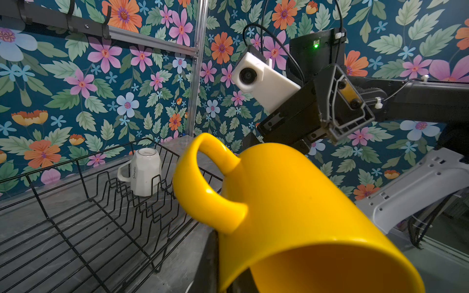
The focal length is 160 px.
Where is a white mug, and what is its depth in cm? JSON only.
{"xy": [145, 162], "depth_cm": 42.4}
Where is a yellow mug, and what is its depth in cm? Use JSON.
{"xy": [295, 232], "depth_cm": 5.6}
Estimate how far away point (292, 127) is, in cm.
21.8
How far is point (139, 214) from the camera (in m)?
0.44
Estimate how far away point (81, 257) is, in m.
0.31
